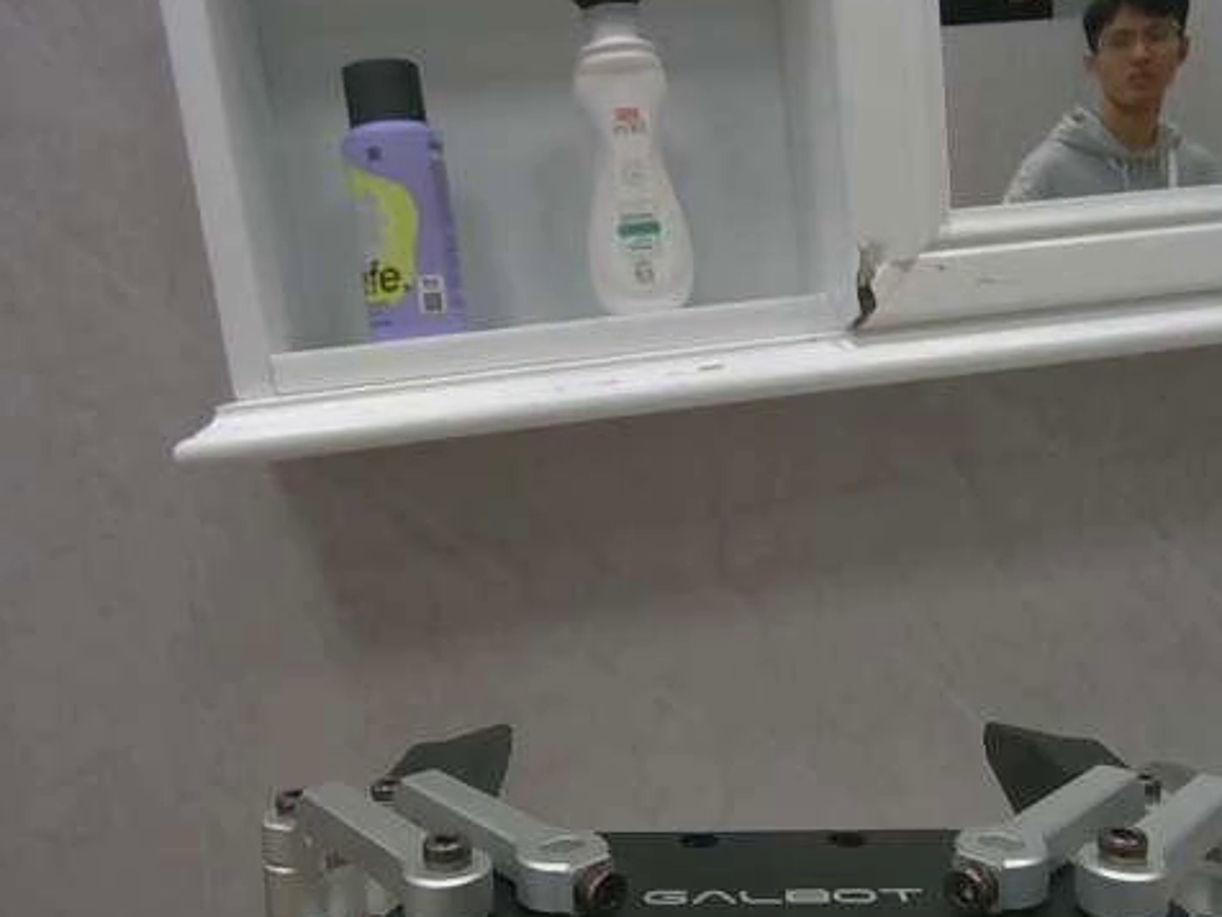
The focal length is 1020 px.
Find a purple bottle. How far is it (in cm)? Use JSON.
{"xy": [399, 196], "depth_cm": 44.5}
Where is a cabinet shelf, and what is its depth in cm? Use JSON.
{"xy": [517, 386], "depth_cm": 44.4}
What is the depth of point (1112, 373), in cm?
59.8
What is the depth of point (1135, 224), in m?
0.47
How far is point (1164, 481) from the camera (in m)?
0.62
